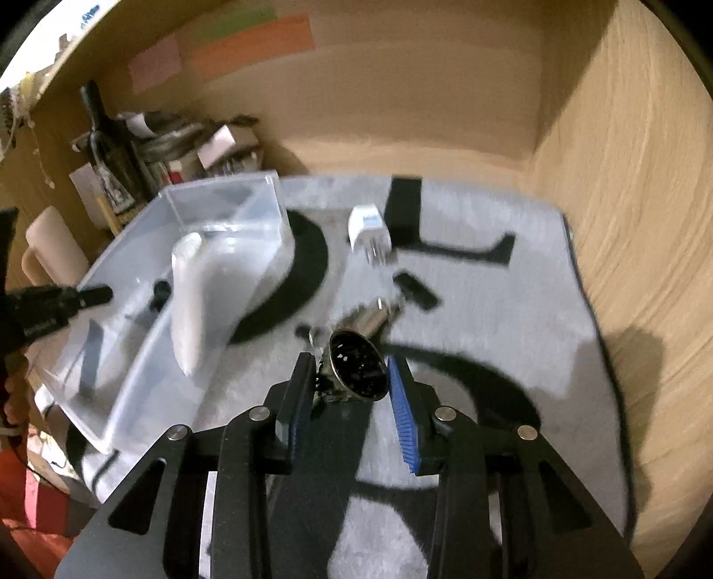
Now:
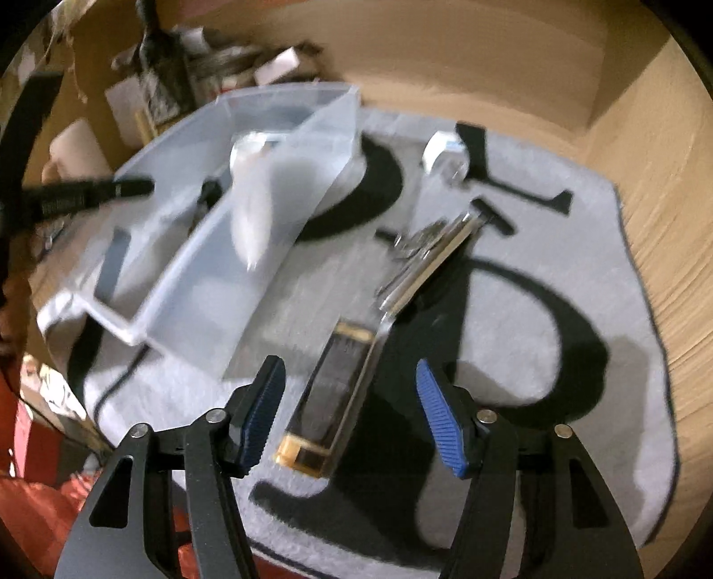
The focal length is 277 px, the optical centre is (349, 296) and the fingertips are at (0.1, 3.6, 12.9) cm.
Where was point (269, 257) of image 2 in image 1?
[204, 362]
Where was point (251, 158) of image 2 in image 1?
[188, 262]
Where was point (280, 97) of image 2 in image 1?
[213, 189]
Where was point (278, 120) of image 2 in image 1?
[215, 210]
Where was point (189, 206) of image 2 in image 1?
[146, 306]
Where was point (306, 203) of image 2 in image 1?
[239, 300]
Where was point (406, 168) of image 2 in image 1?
[332, 247]
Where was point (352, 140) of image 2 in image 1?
[279, 226]
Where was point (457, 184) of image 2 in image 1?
[381, 259]
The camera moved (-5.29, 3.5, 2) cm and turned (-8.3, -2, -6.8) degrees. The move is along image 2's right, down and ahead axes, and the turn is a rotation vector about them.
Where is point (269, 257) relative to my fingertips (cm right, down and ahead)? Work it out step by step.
Match in image 1: (204, 362)
Lens distortion: too large to triangulate
Depth ≈ 16.2 cm
Right of the camera ≈ -4.9 cm
Down from the camera ≈ -2.4 cm
Offset = (right, down, depth) - fingertips = (-4.9, -2.4, 16.2) - (0.1, 3.6, 12.9) = (-5.0, -6.0, 3.3) cm
Would closing now pinch that exact spot? no
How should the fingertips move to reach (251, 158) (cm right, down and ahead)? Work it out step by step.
Match in image 1: (188, 262)
Lens distortion: too large to triangulate
Depth ≈ 19.7 cm
Right of the camera ≈ -8.1 cm
Down from the camera ≈ -11.4 cm
Offset = (right, down, depth) - fingertips = (-8.1, -11.4, 19.7) - (0.1, 3.6, 12.9) = (-8.2, -15.0, 6.8) cm
Would closing now pinch that exact spot? no
